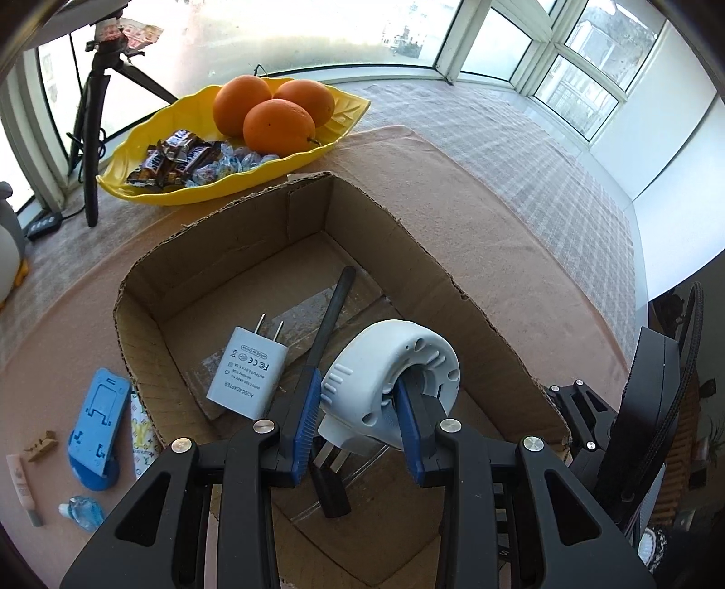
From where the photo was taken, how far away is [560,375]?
0.726 feet

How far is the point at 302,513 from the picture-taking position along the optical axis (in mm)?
133

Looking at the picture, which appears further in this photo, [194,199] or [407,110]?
[407,110]

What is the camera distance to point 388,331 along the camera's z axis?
0.11 meters

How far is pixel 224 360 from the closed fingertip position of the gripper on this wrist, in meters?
0.07

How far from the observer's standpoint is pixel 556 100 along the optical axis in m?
0.82

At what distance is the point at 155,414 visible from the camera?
0.310 ft

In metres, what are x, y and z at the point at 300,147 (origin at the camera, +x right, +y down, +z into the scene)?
(-0.054, -0.145, 0.231)

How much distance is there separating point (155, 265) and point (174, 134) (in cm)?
18.9

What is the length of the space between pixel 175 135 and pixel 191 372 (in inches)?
9.55

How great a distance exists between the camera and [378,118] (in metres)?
0.36

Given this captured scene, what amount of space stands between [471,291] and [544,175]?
1.362 ft

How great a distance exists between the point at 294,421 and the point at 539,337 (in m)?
0.26

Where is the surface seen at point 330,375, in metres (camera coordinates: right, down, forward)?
(-0.010, 0.029, 0.107)

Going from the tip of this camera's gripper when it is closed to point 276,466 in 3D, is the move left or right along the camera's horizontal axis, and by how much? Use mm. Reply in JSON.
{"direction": "left", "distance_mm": 22}

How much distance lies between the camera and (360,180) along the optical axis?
27.2 cm

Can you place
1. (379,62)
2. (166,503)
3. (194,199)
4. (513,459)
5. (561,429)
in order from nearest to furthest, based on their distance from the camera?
1. (166,503)
2. (513,459)
3. (561,429)
4. (194,199)
5. (379,62)

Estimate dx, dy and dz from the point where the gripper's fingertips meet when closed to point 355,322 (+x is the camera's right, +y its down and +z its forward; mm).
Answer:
(-1, -19, 66)

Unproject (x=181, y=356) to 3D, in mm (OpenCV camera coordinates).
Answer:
(-117, 37, 157)

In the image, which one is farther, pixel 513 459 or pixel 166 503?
pixel 513 459

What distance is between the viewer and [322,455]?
5.49 inches

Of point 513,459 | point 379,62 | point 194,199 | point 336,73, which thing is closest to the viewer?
point 513,459

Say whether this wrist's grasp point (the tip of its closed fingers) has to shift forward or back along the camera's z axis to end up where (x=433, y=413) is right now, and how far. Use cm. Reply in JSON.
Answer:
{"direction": "back", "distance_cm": 4.5}

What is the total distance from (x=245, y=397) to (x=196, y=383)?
46mm

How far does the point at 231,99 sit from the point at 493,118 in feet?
1.91

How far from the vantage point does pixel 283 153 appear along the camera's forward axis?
22.8 centimetres

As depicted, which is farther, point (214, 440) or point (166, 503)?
point (214, 440)
